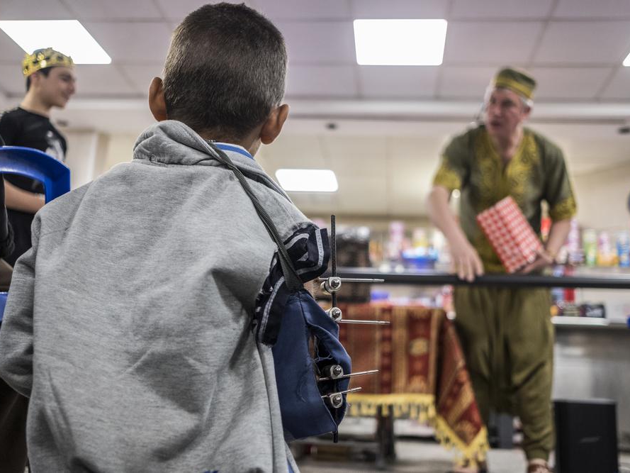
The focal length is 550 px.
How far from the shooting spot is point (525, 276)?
5.25 feet

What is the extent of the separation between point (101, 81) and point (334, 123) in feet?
6.40

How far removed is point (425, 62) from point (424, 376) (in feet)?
8.94

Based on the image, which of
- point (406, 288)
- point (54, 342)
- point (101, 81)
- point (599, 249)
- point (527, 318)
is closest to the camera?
point (54, 342)

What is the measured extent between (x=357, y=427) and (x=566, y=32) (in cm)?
280

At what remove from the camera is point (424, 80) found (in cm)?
428

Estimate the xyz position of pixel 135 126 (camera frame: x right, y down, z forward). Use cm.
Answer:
(-168, -103, 513)

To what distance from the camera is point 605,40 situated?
138 inches

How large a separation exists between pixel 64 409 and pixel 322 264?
0.28 meters

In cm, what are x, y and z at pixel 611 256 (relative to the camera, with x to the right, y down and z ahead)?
(280, 19, 521)

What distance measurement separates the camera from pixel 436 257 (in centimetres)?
605

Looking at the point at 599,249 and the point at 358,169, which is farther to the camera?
the point at 358,169

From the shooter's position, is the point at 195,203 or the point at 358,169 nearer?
the point at 195,203

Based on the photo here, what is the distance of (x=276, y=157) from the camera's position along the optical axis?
5981mm

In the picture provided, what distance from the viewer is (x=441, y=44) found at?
3.69 metres

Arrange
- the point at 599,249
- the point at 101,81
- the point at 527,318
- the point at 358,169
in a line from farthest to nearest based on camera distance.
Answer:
the point at 358,169
the point at 599,249
the point at 101,81
the point at 527,318

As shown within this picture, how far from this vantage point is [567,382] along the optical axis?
3506 millimetres

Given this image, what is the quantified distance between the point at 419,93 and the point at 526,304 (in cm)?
314

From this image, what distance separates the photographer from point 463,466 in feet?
5.43

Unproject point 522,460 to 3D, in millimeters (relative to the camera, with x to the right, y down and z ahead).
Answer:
(876, 945, 2324)

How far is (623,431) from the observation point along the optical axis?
10.8ft

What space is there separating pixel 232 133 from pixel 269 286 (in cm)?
23
